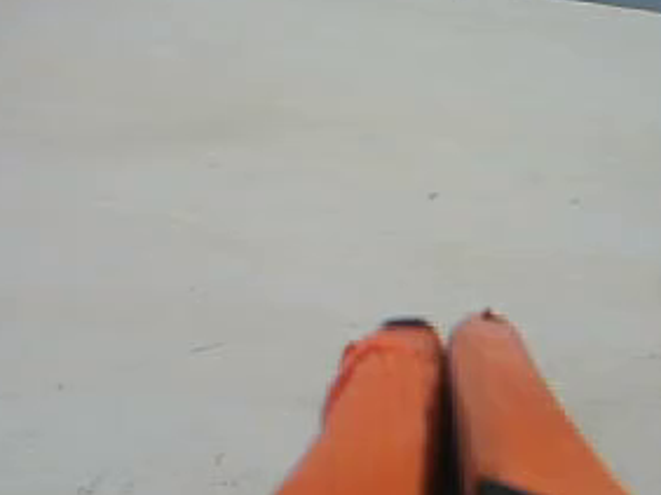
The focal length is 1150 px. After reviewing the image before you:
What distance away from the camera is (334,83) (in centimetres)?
56.8

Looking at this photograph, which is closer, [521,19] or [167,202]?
[167,202]

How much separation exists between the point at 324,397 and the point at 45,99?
21.5cm

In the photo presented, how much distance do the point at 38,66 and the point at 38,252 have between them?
5.51 inches

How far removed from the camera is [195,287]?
17.04 inches

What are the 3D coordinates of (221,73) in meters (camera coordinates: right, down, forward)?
(-0.053, -0.084, 0.561)

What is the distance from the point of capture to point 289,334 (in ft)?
1.373

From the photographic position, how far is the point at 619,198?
0.517 metres

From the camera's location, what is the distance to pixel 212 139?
20.25 inches

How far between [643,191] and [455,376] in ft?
1.448

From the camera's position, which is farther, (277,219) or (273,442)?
(277,219)

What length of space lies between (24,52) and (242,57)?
102 mm

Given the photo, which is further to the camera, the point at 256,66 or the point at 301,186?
the point at 256,66

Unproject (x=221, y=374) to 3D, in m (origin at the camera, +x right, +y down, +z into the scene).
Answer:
(-0.036, 0.041, 0.400)

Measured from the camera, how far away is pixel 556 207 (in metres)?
0.503

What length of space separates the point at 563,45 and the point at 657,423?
292 mm

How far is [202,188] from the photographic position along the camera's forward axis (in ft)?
1.584

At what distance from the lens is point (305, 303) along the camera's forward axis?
17.02 inches

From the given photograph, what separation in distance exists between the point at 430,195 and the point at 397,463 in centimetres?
41.1

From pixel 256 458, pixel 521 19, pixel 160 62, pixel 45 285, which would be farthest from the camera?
pixel 521 19

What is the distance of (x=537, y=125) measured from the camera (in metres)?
0.560

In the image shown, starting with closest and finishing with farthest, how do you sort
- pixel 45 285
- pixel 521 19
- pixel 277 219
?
pixel 45 285, pixel 277 219, pixel 521 19

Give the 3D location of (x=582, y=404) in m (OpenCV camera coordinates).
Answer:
(0.088, 0.054, 0.406)
